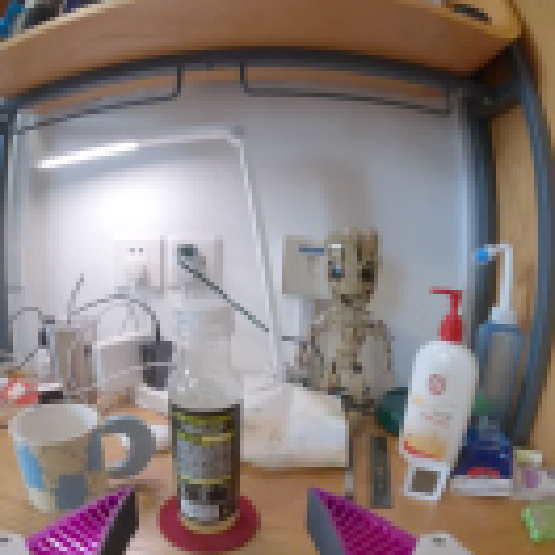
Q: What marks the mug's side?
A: Blue and tan patches
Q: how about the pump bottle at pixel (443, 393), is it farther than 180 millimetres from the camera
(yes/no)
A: yes
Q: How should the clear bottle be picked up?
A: Grip it gently around the body and keep it upright while lifting.
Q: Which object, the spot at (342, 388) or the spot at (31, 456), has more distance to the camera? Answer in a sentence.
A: Of the spot at (342, 388) and the spot at (31, 456), the camera is farther from the spot at (342, 388).
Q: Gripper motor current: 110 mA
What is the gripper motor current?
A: 110 mA
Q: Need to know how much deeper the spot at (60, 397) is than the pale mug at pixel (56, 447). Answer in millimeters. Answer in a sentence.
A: Relative to the camera, the spot at (60, 397) is deeper than the pale mug at pixel (56, 447) by 163 millimetres.
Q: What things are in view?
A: A mug, a clear bottle on a coaster, a wooden-looking figure, a white pump bottle, a blue-tinted bottle, a lamp, wall sockets and cables are in view.
